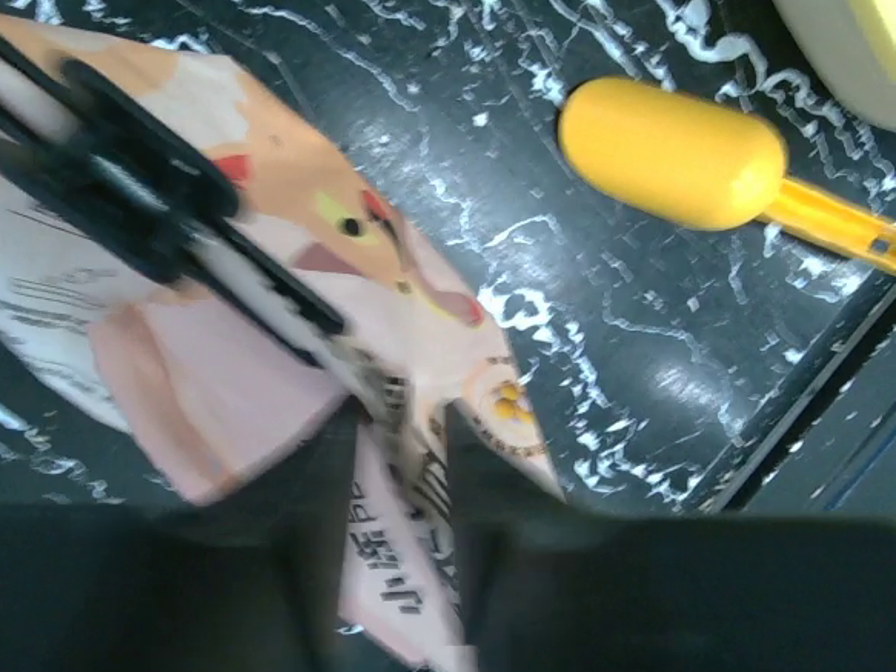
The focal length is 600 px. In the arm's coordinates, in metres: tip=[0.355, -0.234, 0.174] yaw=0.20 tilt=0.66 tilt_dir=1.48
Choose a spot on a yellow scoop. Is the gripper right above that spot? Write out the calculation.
Yellow scoop: pixel (700, 163)
Going straight down, the gripper lands at: (398, 409)
Offset right in the picture ≈ 0.174 m
Offset up in the picture ≈ 0.066 m
Picture right, in the arm's axes = (cos(yaw), sin(yaw)) = (cos(0.20), sin(0.20)) = (0.980, 0.199)
Picture up, in the arm's axes = (-sin(yaw), cos(yaw)) = (-0.199, 0.980)
Move = offset right * picture right + offset up * picture up = 0.174 * (0.980, 0.199) + 0.066 * (-0.199, 0.980) = (0.157, 0.099) m
New position = tip + move = (0.355, -0.234) + (0.157, 0.099) = (0.512, -0.135) m
Length of the move = sqrt(0.157^2 + 0.099^2) = 0.186 m
Lined up (within 0.02 m)? 0.186 >= 0.02, so no
